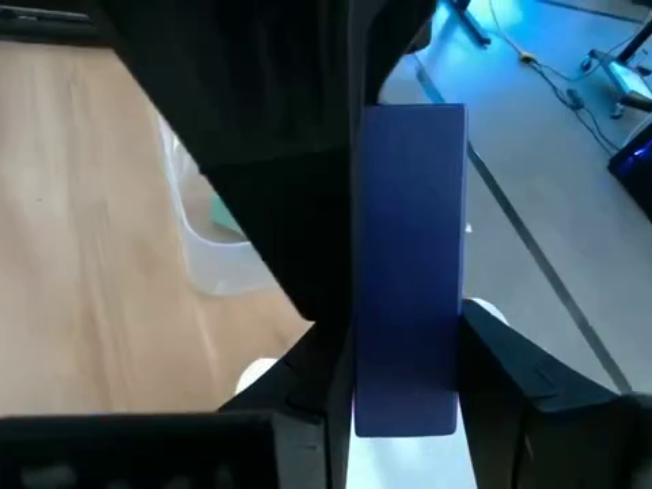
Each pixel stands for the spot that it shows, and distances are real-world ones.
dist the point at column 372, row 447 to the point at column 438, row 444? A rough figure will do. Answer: 5 cm
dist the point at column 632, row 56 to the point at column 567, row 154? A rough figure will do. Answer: 154 cm
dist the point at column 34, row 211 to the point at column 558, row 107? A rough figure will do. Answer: 305 cm
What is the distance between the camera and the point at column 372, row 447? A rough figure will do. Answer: 31 cm
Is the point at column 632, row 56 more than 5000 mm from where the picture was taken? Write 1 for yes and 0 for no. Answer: 0
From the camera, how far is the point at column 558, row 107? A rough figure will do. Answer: 272 cm
